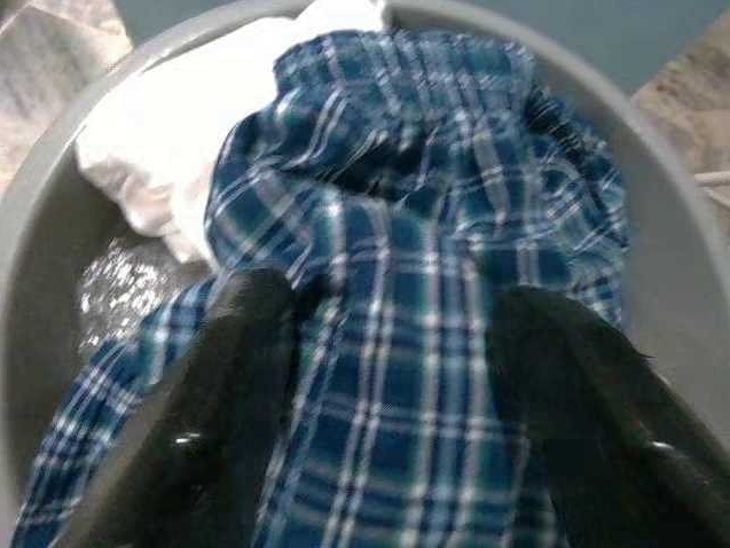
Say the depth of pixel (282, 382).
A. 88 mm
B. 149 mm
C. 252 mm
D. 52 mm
A.
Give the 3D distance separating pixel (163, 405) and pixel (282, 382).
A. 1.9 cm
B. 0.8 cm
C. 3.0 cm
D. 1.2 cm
C.
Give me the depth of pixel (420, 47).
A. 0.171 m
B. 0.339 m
A.
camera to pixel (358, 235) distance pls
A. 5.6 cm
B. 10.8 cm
B.
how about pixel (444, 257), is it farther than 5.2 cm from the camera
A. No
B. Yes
B.
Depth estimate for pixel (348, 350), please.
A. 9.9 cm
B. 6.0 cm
A.
